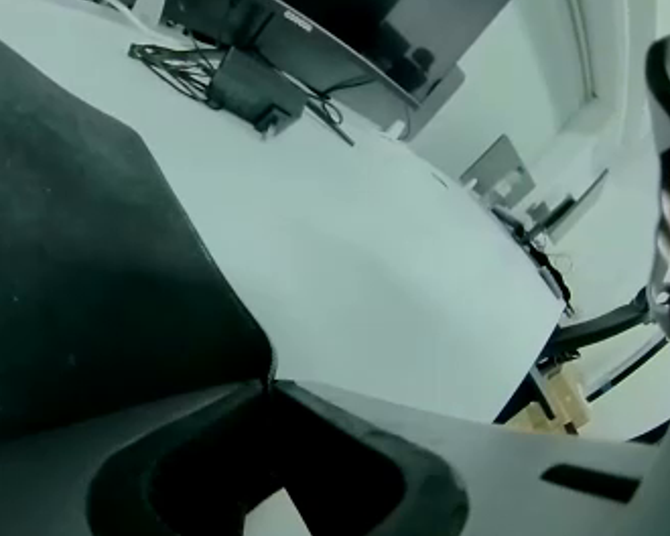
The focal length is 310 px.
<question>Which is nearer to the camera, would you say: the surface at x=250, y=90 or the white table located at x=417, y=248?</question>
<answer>the surface at x=250, y=90</answer>
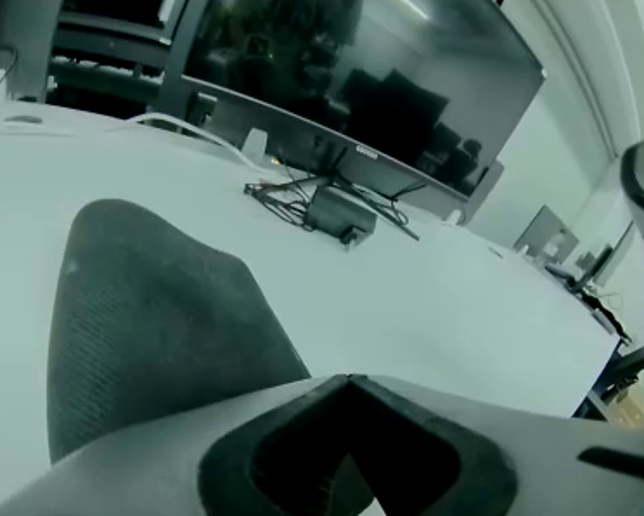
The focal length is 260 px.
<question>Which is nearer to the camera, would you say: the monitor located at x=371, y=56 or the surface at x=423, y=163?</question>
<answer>the monitor located at x=371, y=56</answer>
